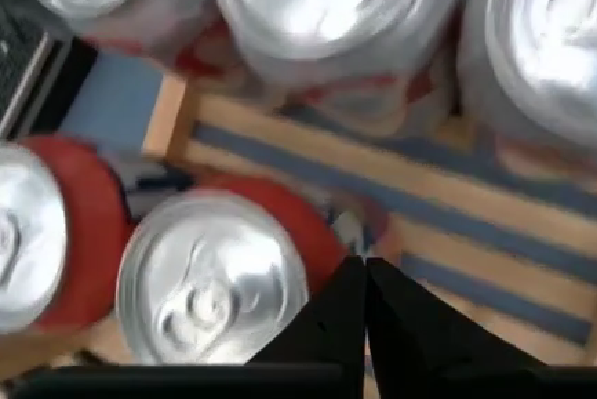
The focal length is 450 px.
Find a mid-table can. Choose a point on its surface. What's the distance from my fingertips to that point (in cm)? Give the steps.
Where the fingertips would meet: at (362, 276), depth ≈ 11.0 cm
Mid-table can: at (46, 199), depth ≈ 13.0 cm
Forward = object depth - fingertip depth = 13.0 - 11.0 = 2.0 cm
Right of the fingertips ≈ -9.1 cm
Down from the fingertips ≈ -1.9 cm
Distance = √(forward² + right² + down²) = √(2.0² + (-9.1)² + (-1.9)²) = 9.5 cm
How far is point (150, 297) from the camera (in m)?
0.116
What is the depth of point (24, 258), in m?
0.130
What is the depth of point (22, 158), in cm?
13.4
